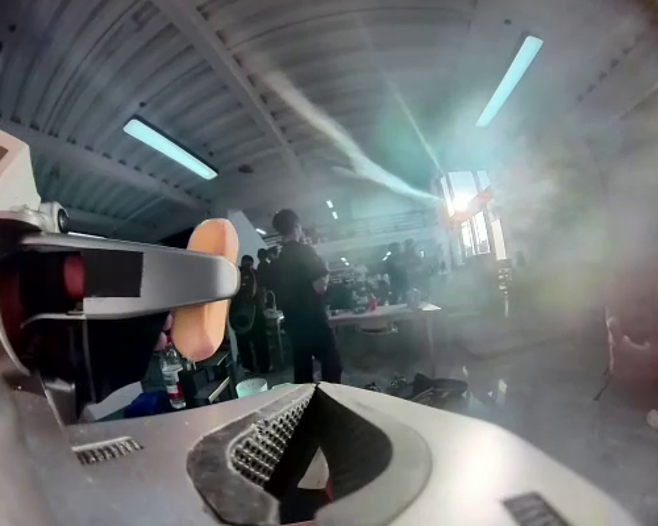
Give me the range from the camera to the surface at [252, 349]. In metres, please.
=> 2.7
Say how far the surface at [440, 141] is from the surface at [361, 140]. In metres, please.
=> 1.3
What's the z-distance of the surface at [440, 141] from the camera (metres)?
=> 2.7
distance from camera to the surface at [315, 175] (metres)?
=> 3.4
